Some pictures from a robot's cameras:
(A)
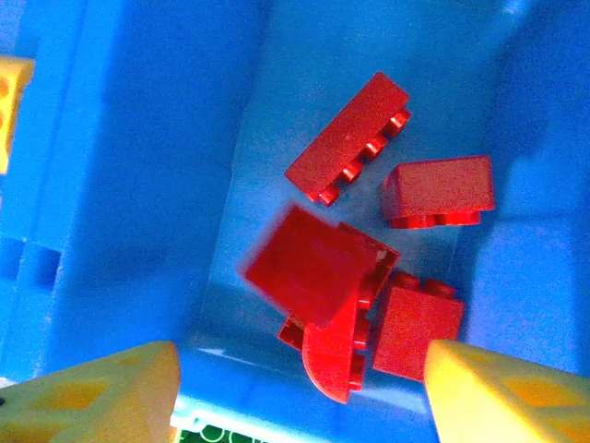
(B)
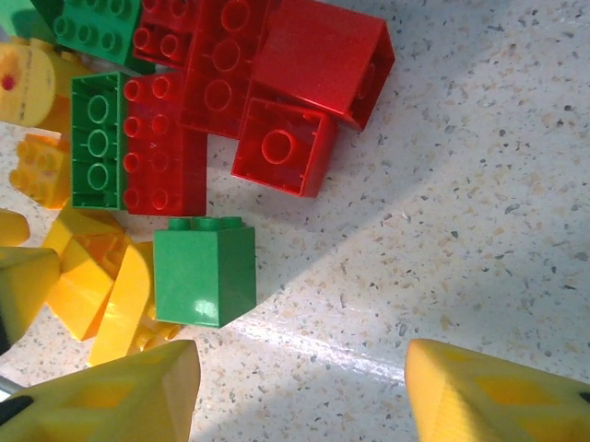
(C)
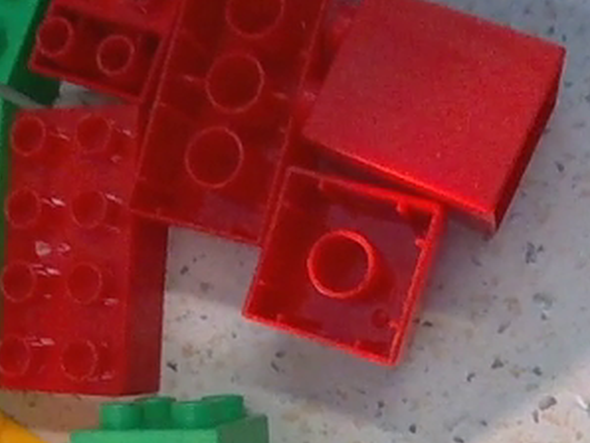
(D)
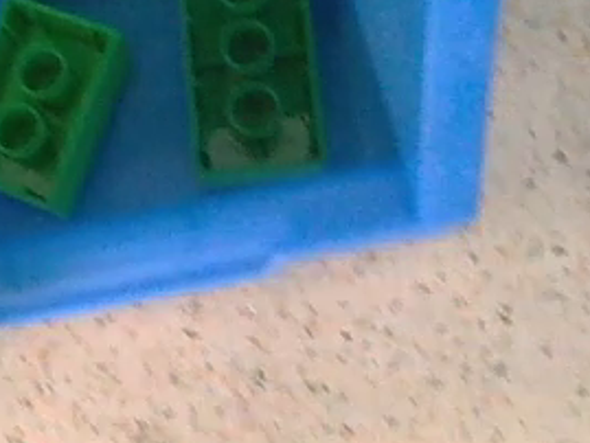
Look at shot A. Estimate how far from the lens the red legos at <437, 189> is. roughly 12.7 centimetres
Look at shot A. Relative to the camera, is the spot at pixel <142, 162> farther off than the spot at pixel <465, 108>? nope
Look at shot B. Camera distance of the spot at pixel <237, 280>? roughly 15.1 centimetres
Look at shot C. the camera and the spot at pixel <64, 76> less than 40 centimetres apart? yep
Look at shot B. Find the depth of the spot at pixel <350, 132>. roughly 14.9 centimetres
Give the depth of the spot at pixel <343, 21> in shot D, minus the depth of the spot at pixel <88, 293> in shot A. 12.4 centimetres
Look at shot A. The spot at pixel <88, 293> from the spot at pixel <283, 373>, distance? roughly 10.5 centimetres
